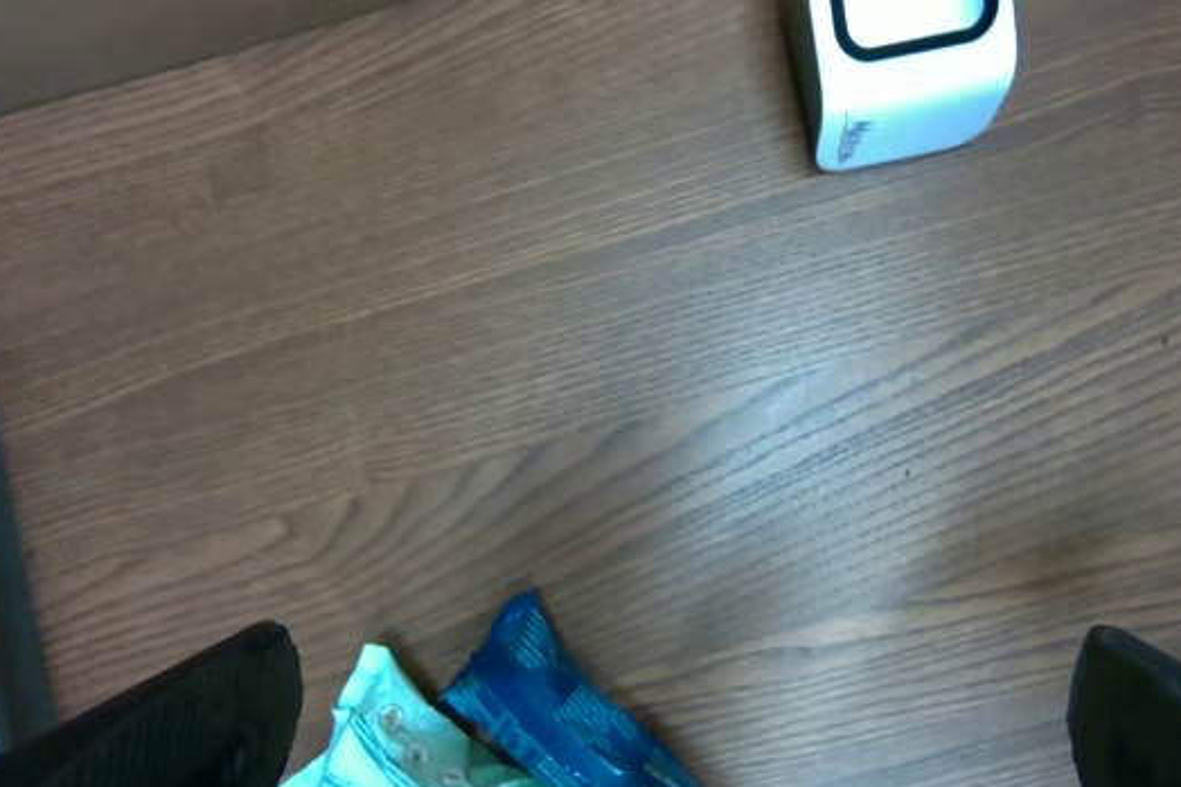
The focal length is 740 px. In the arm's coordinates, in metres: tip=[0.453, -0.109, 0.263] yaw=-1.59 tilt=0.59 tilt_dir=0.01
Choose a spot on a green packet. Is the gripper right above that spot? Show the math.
Green packet: at (404, 763)
Going straight down, the gripper lands at: (682, 550)
Offset right in the picture ≈ -0.117 m
Offset up in the picture ≈ -0.090 m
Picture right, in the arm's axes = (cos(yaw), sin(yaw)) = (cos(-1.59), sin(-1.59)) = (-0.019, -1.000)
Picture up, in the arm's axes = (-sin(yaw), cos(yaw)) = (1.000, -0.019)
Move = offset right × picture right + offset up × picture up = -0.117 × (-0.019, -1.000) + (-0.090) × (1.000, -0.019) = (-0.088, 0.119) m
Goal = tip + move = (0.453, -0.109) + (-0.088, 0.119) = (0.365, 0.010) m
Distance to move = √((-0.088)² + 0.119²) = 0.148 m
Lined up (within 0.02 m)? 0.148 ≥ 0.02, so no
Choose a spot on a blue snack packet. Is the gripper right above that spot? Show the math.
Blue snack packet: at (524, 695)
Going straight down, the gripper lands at: (682, 550)
Offset right in the picture ≈ -0.068 m
Offset up in the picture ≈ -0.062 m
Picture right, in the arm's axes = (cos(yaw), sin(yaw)) = (cos(-1.59), sin(-1.59)) = (-0.019, -1.000)
Picture up, in the arm's axes = (-sin(yaw), cos(yaw)) = (1.000, -0.019)
Move = offset right × picture right + offset up × picture up = -0.068 × (-0.019, -1.000) + (-0.062) × (1.000, -0.019) = (-0.061, 0.069) m
Goal = tip + move = (0.453, -0.109) + (-0.061, 0.069) = (0.392, -0.040) m
Distance to move = √((-0.061)² + 0.069²) = 0.092 m
Lined up (within 0.02 m)? 0.092 ≥ 0.02, so no
